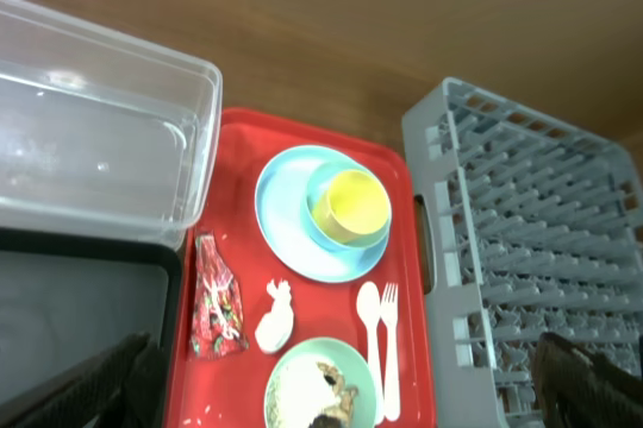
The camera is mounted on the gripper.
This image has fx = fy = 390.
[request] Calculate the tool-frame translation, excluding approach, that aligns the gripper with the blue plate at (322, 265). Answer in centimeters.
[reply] Left: 3.3 cm / down: 19.1 cm
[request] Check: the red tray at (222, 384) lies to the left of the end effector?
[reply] Yes
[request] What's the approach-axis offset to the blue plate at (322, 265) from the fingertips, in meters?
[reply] 0.325 m
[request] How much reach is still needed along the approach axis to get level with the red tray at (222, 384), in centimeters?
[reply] 19.4 cm
